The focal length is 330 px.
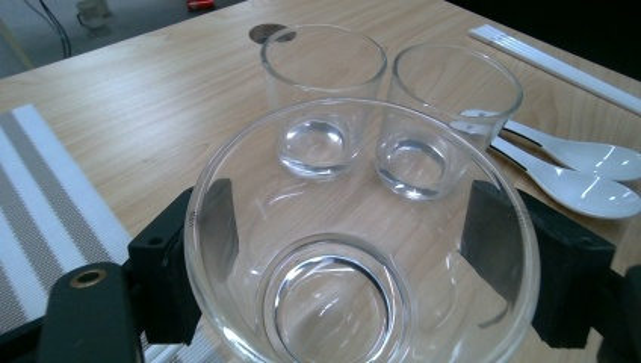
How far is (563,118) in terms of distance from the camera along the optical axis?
30.6cm

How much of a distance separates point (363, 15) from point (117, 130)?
31.3cm

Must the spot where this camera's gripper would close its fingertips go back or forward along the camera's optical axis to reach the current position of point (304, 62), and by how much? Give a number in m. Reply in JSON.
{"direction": "forward", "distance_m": 0.105}

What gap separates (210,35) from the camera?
0.358 metres

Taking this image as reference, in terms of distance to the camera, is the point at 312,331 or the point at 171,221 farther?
the point at 312,331

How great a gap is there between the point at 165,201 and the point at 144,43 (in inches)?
8.45

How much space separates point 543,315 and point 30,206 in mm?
273

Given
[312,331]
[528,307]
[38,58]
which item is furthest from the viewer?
[38,58]

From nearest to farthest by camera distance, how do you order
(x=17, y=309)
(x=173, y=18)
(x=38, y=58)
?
1. (x=17, y=309)
2. (x=38, y=58)
3. (x=173, y=18)

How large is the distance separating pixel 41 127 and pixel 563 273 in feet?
1.087

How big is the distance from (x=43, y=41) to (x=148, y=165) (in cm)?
181.2

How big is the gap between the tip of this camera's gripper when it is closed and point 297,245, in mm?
30

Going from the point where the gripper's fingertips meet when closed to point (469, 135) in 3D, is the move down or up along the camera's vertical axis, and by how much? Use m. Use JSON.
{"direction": "up", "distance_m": 0.032}

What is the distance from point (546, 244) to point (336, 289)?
0.081 metres

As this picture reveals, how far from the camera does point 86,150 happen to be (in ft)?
0.796

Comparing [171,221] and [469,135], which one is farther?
[469,135]

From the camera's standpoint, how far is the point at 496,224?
3.20 inches

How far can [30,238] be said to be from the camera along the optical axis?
0.645ft

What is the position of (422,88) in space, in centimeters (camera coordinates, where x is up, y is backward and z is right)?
(6.4, -22.5, 7.0)

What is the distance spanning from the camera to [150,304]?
0.068 meters

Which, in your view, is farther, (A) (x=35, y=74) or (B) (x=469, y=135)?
(A) (x=35, y=74)

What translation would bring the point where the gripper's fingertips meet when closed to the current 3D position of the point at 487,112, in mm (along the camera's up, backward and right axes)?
(49, -86, 93)

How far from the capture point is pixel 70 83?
0.290m

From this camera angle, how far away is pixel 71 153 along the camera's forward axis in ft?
0.788

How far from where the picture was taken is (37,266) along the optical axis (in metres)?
0.186

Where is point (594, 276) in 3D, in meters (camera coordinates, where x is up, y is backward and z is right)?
(-0.018, -0.062, 0.053)

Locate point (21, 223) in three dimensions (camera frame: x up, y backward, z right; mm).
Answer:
(-26, -202, -185)
